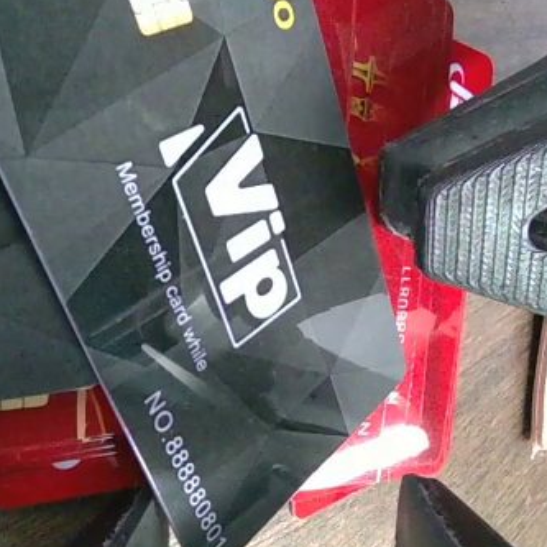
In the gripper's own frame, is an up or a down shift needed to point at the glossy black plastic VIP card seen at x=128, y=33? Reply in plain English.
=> Go up.
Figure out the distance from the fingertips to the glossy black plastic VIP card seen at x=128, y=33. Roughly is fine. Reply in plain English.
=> My estimate: 3 in.
